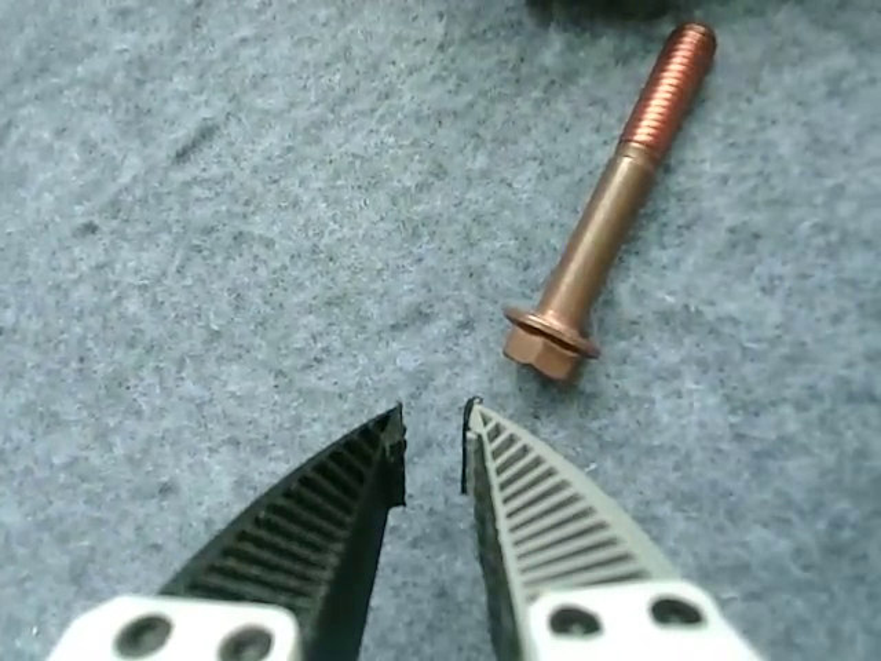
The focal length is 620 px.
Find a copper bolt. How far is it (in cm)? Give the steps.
Location: (599, 234)
Opposite edges: (531, 366), (711, 65)
Size in the image = sqrt((711 - 531)**2 + (366 - 65)**2) = 351 px
True size ~ 7.0 cm
Distance = focal length * true size / size in the image = 620 * 7.0 / 351 = 12.4 cm
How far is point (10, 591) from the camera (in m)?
0.173
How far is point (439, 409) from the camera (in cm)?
13.9
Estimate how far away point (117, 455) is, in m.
0.164
